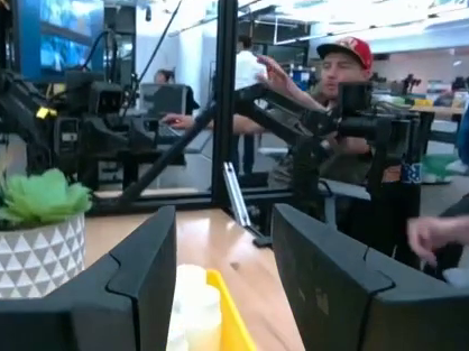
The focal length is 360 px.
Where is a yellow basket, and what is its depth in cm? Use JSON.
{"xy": [233, 326], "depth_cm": 33.4}
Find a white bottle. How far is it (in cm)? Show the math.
Location: (201, 313)
Opposite edges: (183, 317), (221, 317)
Size in pixels = 221 - 183 = 38 px
Real size: about 3.7 cm
Depth = focal length * real size / size in pixels = 360 * 3.7 / 38 = 35.1 cm
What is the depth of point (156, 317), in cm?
7.5
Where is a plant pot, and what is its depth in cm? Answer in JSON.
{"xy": [19, 262], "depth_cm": 35.3}
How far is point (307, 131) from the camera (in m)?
0.879
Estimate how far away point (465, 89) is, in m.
2.752
